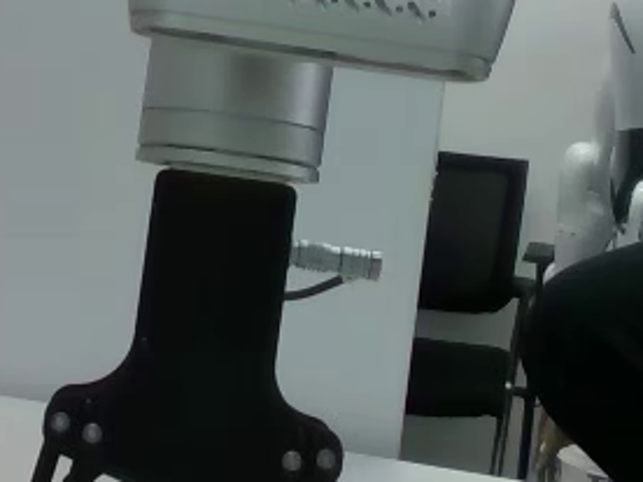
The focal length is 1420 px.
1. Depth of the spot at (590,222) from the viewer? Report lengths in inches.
91.8 in
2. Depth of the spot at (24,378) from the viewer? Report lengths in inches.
33.7 in
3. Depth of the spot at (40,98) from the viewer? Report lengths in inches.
32.9 in
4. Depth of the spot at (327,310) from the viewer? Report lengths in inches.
32.9 in
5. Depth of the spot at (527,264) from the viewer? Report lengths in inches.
110.7 in
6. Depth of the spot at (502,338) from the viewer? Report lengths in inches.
112.0 in
